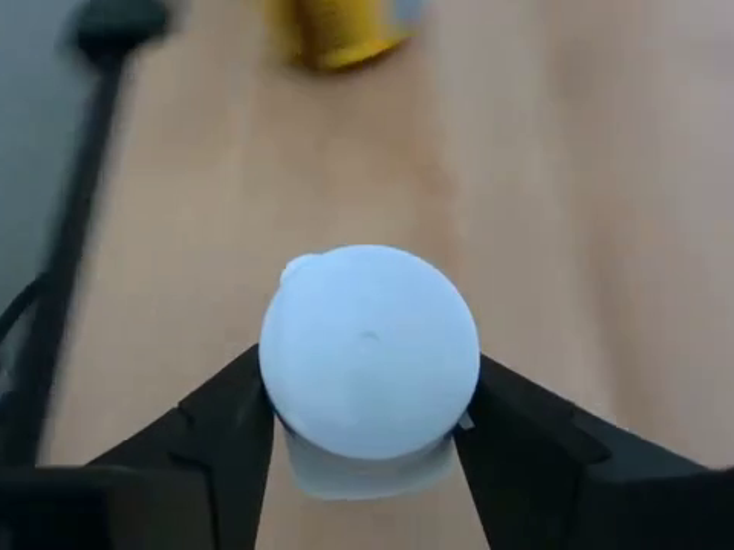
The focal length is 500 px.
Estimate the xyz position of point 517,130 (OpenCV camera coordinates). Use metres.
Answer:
(0.061, -0.059, 0.211)

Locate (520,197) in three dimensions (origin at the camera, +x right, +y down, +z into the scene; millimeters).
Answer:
(59, -30, 198)

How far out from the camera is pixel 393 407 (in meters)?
0.086

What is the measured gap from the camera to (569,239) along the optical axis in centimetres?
19.0

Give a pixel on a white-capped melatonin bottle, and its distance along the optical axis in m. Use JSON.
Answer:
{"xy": [367, 352], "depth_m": 0.089}

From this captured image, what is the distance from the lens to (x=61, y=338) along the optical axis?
0.188m

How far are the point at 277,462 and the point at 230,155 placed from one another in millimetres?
132

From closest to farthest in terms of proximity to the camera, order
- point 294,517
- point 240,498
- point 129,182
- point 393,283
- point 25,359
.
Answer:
point 240,498 → point 393,283 → point 294,517 → point 25,359 → point 129,182

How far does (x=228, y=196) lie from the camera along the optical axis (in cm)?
20.9

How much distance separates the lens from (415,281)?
0.094m

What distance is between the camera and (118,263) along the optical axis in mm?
200

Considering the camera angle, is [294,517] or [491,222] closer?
[294,517]

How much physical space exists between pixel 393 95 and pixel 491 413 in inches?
6.80

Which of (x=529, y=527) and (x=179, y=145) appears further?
(x=179, y=145)

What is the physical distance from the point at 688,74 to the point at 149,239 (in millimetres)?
233

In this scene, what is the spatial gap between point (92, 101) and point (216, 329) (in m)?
0.146

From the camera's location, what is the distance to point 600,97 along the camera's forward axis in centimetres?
21.4

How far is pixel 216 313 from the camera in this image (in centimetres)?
18.8
